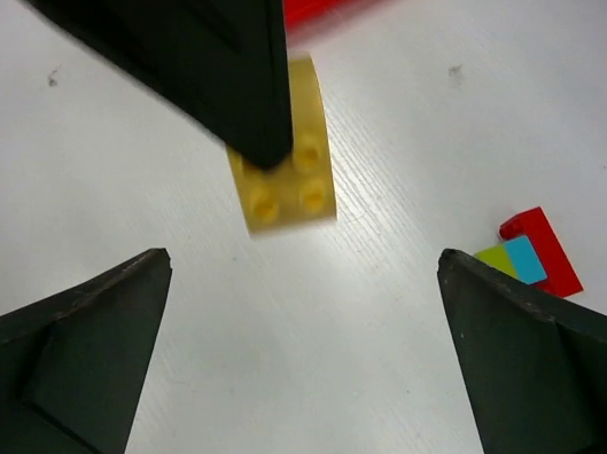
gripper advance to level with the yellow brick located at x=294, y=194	0.7 cm
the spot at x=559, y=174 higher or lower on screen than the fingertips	Higher
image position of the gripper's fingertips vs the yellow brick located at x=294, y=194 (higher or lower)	Lower
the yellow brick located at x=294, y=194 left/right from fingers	Left 0.2 cm
